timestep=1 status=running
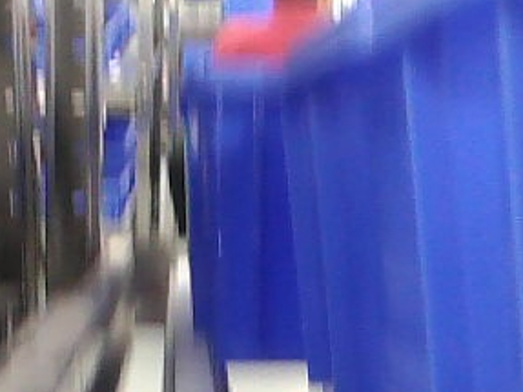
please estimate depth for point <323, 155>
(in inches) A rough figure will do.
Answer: 15 inches.
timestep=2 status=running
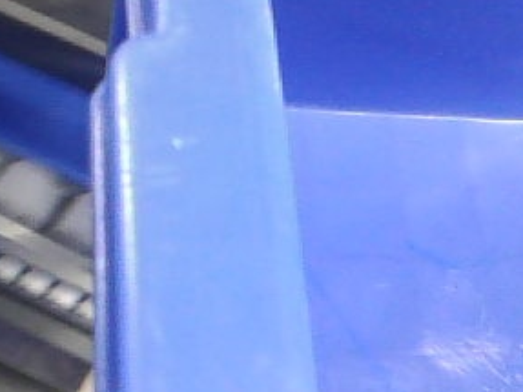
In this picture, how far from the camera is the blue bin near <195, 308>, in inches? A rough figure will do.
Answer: 4 inches.
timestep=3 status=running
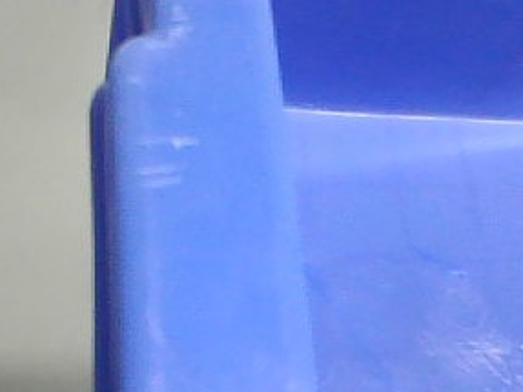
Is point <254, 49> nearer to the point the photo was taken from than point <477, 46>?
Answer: Yes.
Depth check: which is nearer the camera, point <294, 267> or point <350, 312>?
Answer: Point <294, 267>.
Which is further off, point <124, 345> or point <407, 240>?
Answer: Point <407, 240>.
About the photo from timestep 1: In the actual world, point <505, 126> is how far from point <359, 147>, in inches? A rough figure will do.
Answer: 5 inches.
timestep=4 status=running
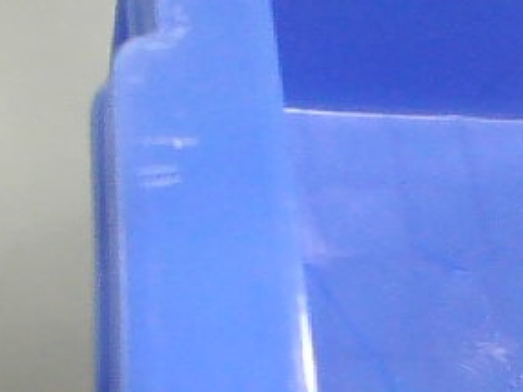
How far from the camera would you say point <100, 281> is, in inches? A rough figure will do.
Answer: 4 inches.
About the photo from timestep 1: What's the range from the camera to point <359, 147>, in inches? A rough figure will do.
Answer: 12 inches.
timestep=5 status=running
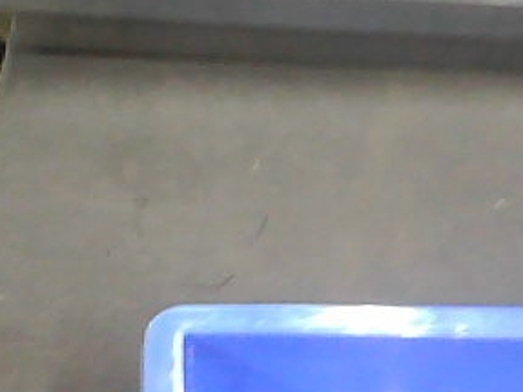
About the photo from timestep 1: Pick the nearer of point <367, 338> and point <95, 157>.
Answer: Point <367, 338>.
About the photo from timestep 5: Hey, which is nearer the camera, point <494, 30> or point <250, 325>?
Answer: Point <250, 325>.
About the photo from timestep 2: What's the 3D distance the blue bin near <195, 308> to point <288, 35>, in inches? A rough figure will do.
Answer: 7 inches.
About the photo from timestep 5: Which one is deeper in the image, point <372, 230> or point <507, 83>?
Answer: Point <507, 83>.
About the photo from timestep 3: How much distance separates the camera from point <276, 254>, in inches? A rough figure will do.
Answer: 4 inches.
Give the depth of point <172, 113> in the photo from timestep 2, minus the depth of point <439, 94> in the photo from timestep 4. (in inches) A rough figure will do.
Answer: -8 inches.
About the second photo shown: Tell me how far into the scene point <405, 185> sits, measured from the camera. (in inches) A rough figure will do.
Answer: 13 inches.
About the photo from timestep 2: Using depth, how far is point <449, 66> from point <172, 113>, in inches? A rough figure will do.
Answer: 8 inches.
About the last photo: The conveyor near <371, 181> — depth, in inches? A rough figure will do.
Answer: 30 inches.
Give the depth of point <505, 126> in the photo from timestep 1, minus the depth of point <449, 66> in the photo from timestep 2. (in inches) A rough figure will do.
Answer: -4 inches.
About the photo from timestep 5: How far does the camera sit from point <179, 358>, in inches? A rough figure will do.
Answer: 15 inches.
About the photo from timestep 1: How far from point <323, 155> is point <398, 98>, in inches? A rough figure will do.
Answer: 5 inches.
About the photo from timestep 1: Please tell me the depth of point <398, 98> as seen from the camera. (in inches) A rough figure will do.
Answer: 10 inches.
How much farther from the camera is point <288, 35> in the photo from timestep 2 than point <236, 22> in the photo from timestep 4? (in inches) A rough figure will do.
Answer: 7 inches.
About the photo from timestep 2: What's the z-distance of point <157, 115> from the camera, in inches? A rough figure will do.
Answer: 4 inches.
